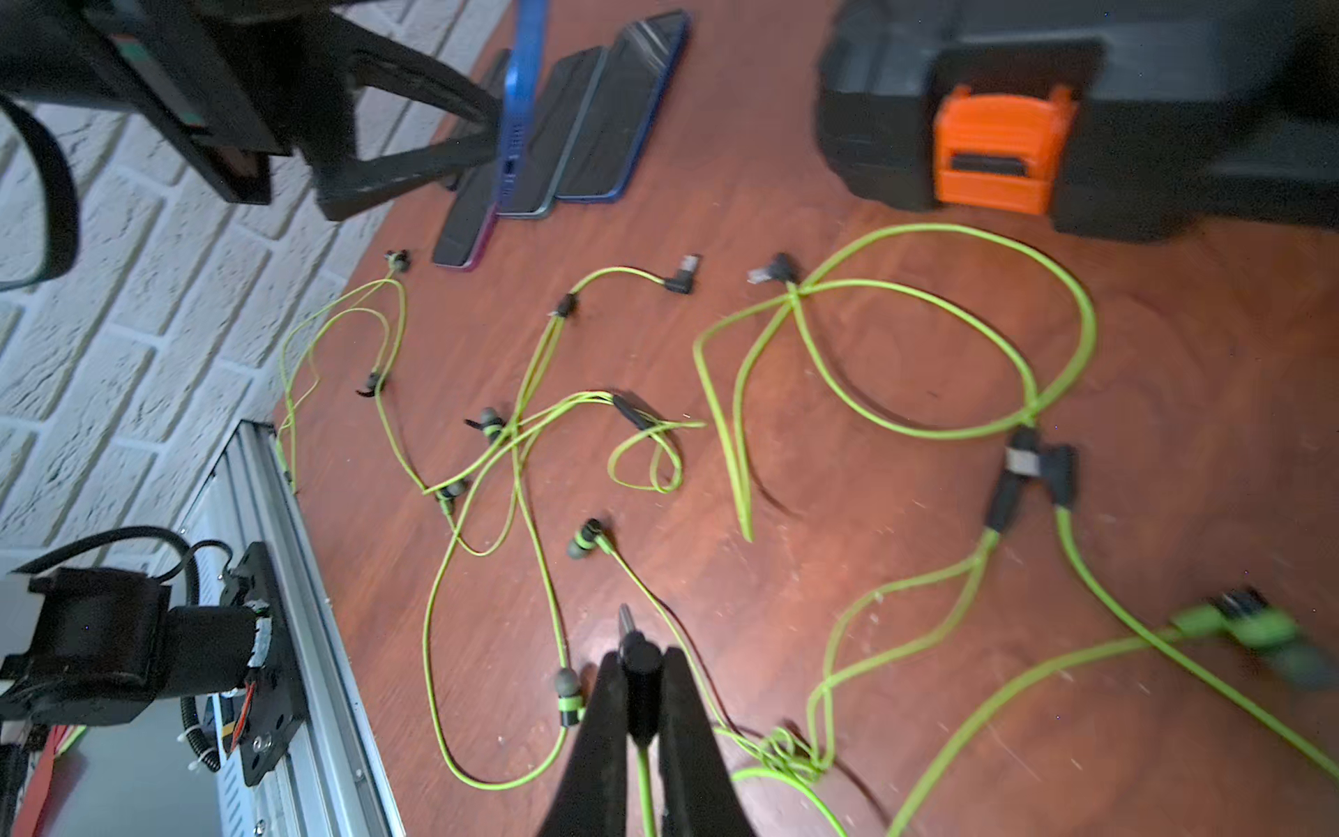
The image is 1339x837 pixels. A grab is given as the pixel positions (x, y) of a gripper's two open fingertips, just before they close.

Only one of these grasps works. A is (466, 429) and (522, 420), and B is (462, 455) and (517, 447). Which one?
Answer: A

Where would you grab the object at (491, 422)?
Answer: [[483, 457], [506, 397]]

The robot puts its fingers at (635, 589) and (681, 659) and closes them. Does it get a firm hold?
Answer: No

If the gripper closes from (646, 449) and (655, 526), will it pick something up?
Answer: No

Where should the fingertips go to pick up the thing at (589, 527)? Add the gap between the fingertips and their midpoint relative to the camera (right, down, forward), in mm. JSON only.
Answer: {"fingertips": [[591, 494], [598, 587]], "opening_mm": 46, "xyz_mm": [-27, 64, 250]}

